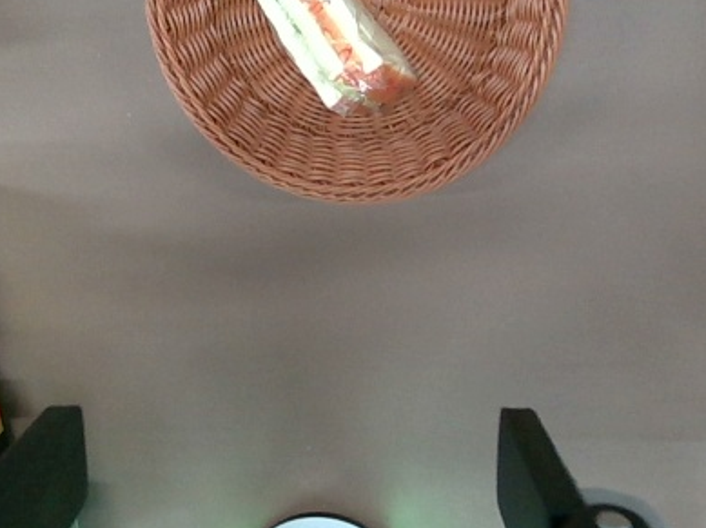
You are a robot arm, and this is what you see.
* **planar end effector move to the whole basket located at (x=216, y=75) (cm; use signs: + is right and down):** [-8.7, -7.8]
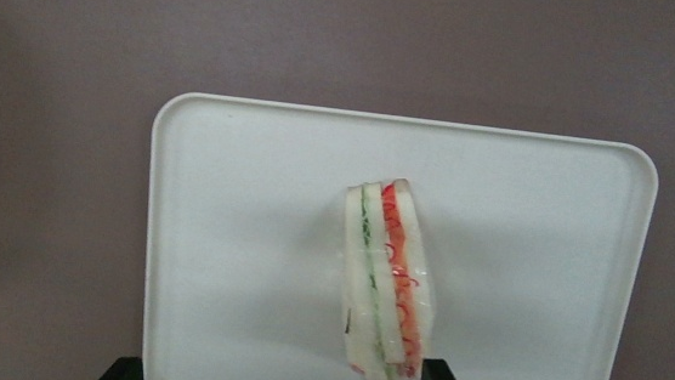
* **planar end effector move to the tray located at (x=245, y=220) (cm; count right and down as positive):** [-4.6, -1.2]
